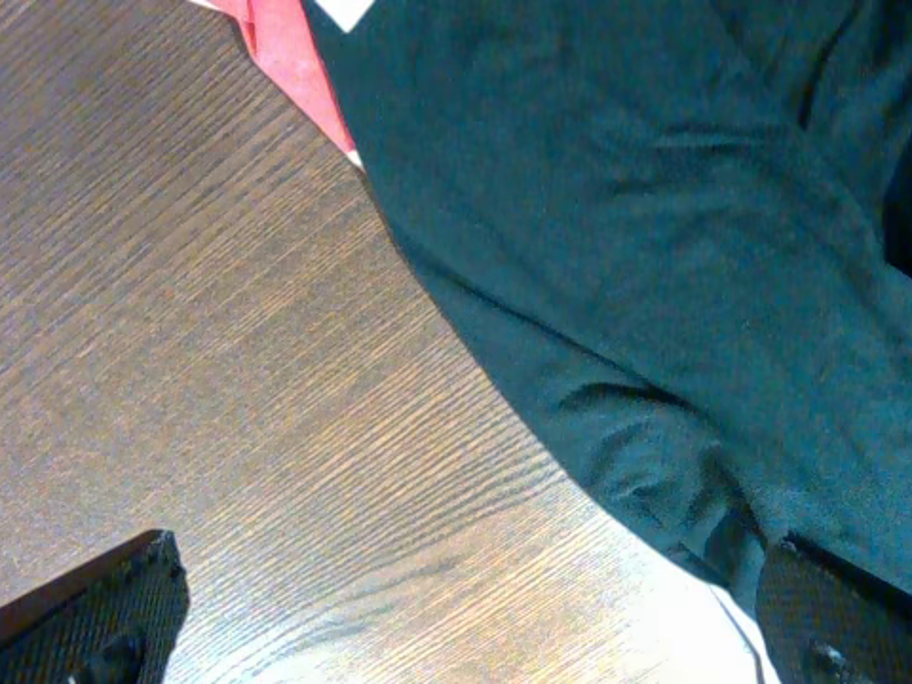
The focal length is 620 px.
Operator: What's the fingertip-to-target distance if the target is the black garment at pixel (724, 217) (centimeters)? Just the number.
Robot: 20
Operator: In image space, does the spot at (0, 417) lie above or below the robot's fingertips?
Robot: above
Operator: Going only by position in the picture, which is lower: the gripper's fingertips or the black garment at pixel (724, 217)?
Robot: the gripper's fingertips
